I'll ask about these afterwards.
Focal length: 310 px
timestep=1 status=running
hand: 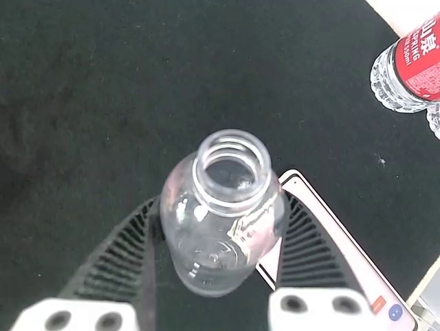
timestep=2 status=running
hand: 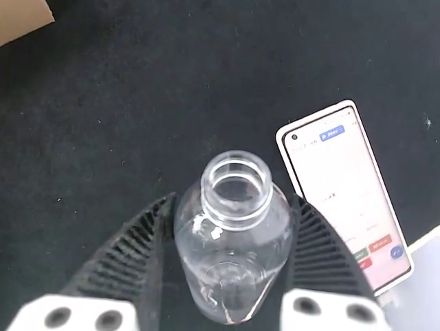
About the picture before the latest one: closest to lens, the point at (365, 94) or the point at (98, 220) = The point at (98, 220).
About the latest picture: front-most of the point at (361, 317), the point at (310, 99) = The point at (361, 317).
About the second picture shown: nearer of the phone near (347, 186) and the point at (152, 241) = The point at (152, 241).
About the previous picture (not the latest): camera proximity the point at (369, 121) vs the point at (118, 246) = The point at (118, 246).
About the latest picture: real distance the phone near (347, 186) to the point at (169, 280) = 6.3 inches.
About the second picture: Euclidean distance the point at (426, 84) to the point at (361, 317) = 10.7 inches.
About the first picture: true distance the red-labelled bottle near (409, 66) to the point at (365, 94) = 1.7 inches.
